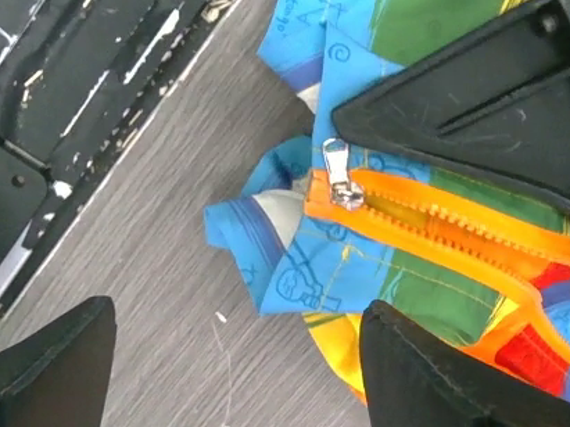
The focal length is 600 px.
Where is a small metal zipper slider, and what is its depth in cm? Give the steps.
Location: (348, 196)
Edge pixels: (337, 139), (350, 210)
Apparent span = √((350 − 337)² + (210 − 139)²) = 72 px
True span ≈ 2.6 cm
Distance from the camera = focal length × true span / apparent span = 600 × 2.6 / 72 = 21.7 cm
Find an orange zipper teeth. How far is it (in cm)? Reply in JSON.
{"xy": [434, 247], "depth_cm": 21.9}
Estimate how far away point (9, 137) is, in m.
0.286
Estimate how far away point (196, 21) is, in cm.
27.9
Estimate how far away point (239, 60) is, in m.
0.288
